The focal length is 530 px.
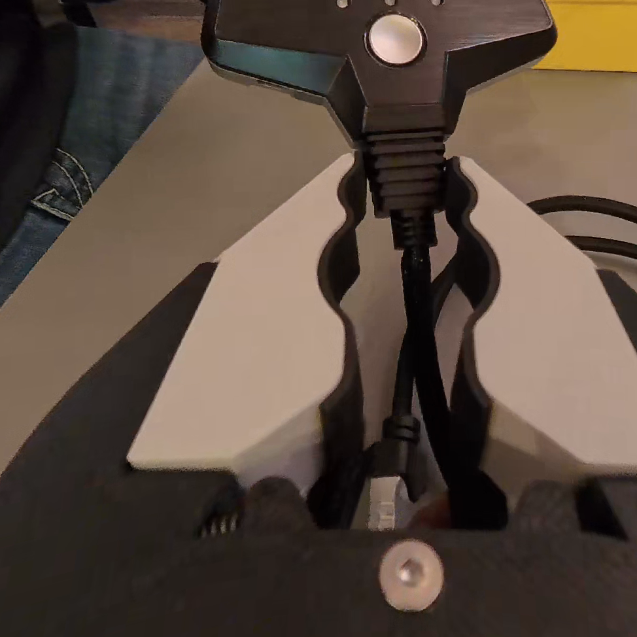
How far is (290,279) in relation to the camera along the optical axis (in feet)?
0.305

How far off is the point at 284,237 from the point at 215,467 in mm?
46

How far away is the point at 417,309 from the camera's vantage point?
0.462 feet

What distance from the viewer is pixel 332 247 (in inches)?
3.89

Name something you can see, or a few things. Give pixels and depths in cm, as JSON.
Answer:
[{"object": "black HDMI switch", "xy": [378, 20], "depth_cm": 12.5}]

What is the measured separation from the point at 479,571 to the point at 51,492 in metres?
0.048

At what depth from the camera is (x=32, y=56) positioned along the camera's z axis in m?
0.378

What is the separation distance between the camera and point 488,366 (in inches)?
2.95

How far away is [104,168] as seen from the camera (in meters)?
0.364

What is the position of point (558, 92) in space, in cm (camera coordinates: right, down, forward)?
(16.0, -15.0, 30.8)

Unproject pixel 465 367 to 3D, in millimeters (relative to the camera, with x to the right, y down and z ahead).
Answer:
(22, 6, 75)

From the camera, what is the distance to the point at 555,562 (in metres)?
0.053

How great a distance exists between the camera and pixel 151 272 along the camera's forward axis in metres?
0.275
